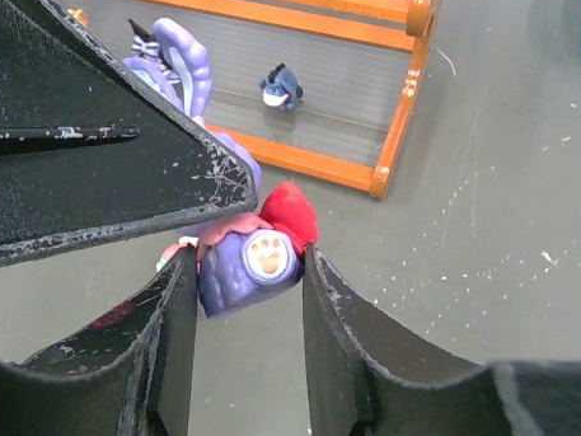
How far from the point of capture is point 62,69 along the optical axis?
102 millimetres

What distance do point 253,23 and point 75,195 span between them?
470 mm

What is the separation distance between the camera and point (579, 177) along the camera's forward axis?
1.386 ft

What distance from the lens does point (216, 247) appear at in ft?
0.43

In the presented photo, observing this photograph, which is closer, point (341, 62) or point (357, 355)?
point (357, 355)

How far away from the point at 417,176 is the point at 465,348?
0.483 ft

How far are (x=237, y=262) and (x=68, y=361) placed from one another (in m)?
0.06

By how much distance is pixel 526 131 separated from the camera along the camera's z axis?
44.8 cm

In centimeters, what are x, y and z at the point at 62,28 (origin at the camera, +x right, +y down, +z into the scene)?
(-4.8, -4.0, 10.0)

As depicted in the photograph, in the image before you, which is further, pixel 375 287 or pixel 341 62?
pixel 341 62

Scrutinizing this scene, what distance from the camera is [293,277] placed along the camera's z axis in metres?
0.13

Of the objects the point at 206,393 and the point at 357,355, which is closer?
the point at 206,393

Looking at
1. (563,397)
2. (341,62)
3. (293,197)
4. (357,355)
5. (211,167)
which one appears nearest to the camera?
(563,397)

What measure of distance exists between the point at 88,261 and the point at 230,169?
0.32 metres

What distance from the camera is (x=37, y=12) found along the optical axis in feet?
0.32

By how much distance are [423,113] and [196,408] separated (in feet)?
1.49

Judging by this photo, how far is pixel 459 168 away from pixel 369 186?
0.297 feet

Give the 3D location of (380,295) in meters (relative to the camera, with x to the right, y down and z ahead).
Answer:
(0.067, 0.057, 0.379)

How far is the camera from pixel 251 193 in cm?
13.0

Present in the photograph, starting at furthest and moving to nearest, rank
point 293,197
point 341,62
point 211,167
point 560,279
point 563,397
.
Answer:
point 341,62
point 560,279
point 293,197
point 211,167
point 563,397

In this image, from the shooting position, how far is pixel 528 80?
0.48 m

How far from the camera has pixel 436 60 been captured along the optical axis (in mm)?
498

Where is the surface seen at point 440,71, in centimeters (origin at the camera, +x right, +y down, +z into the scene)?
(14.7, -14.4, 49.0)
